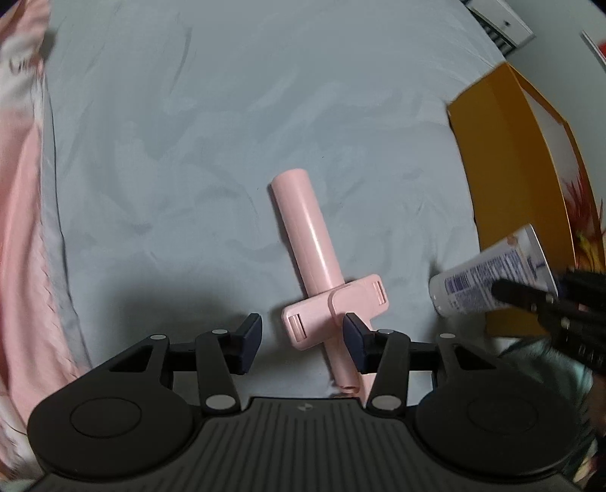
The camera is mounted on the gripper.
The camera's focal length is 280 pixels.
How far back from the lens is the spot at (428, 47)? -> Estimated at 31.5 centimetres.
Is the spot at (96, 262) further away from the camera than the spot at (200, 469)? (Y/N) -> Y.
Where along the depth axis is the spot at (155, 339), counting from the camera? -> 8.8 centimetres or so.
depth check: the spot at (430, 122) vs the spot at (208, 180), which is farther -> My answer is the spot at (430, 122).
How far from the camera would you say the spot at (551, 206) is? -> Depth: 18.3 centimetres.
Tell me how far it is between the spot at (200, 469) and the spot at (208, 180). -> The distance is about 16.5 centimetres.
